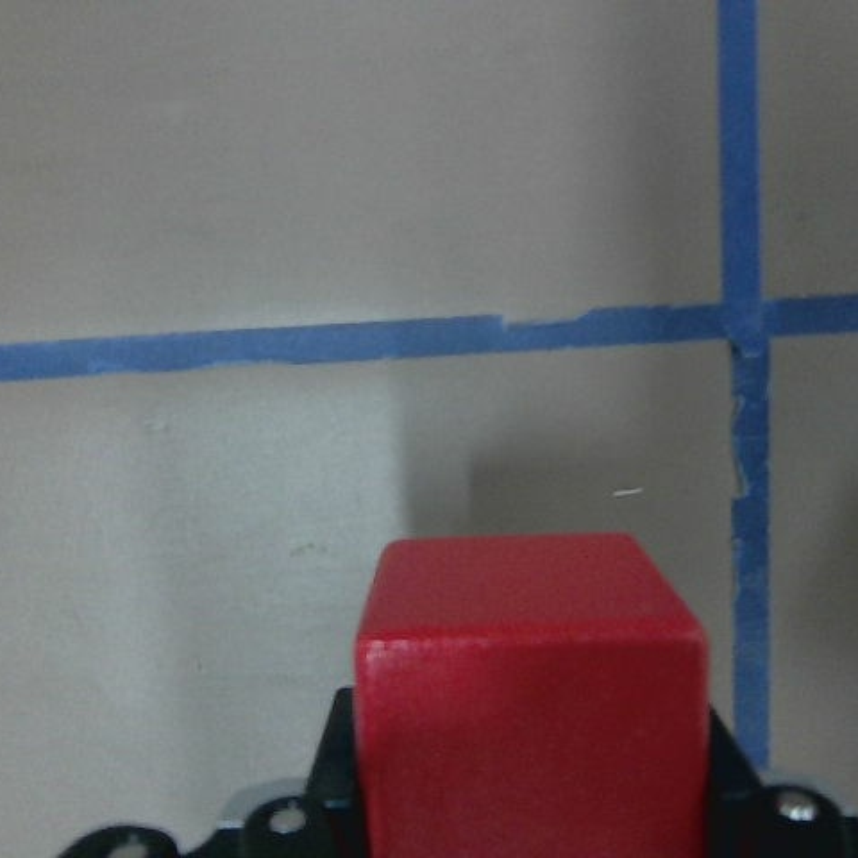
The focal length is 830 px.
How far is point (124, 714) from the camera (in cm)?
23.3
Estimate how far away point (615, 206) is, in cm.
21.4
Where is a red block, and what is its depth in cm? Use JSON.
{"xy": [529, 698], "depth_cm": 12.1}
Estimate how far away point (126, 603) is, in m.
0.23
